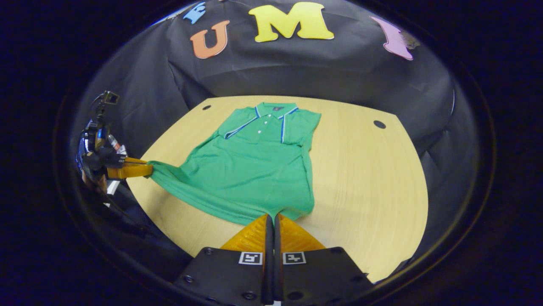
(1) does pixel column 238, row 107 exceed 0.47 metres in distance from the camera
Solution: yes
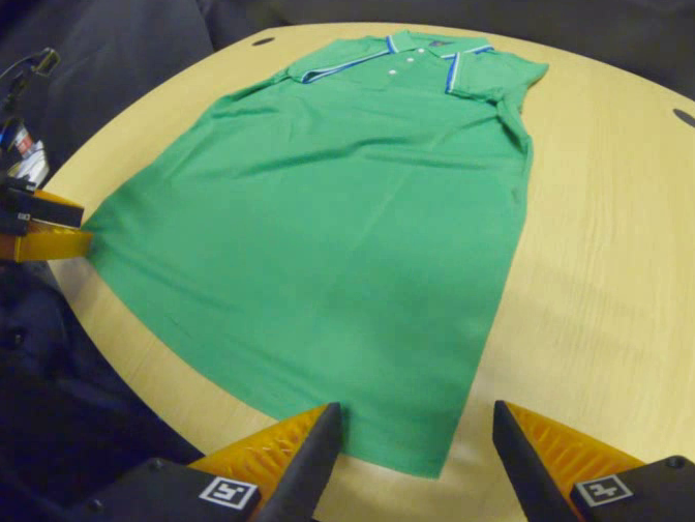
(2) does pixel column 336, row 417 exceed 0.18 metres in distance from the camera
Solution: no
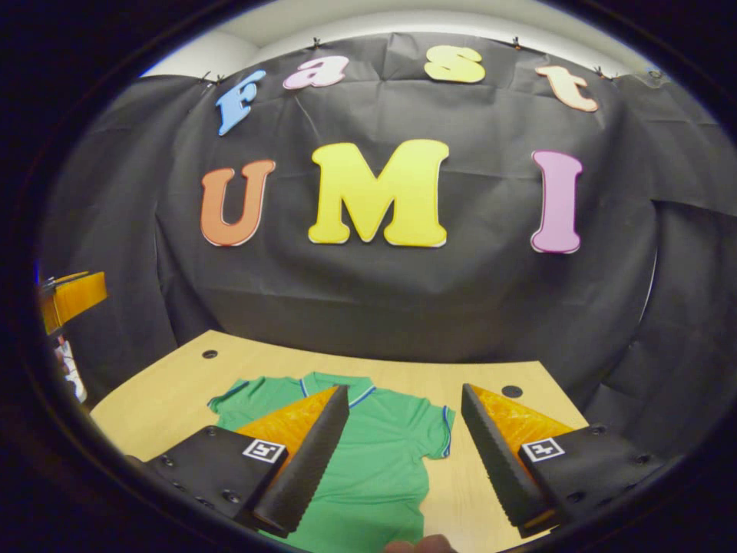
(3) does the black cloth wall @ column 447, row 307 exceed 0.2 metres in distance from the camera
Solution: yes
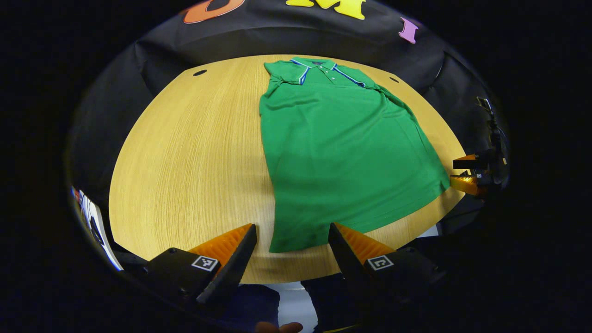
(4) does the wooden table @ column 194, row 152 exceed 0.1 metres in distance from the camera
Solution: yes
